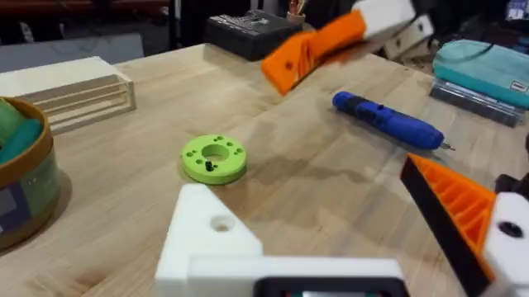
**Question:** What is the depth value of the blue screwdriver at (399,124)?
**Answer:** 52.4 cm

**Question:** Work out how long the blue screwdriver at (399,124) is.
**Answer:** 23.9 cm

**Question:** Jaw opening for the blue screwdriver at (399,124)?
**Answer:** 4.2 cm

